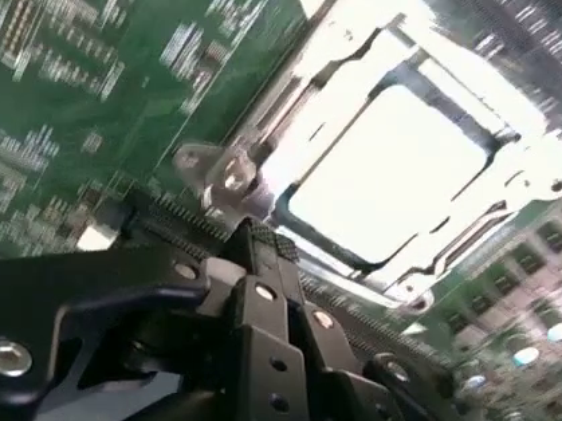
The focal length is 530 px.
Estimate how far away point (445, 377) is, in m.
0.21
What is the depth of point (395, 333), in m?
0.20
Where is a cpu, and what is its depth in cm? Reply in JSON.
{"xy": [408, 166], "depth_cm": 14.9}
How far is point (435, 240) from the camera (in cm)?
16.6
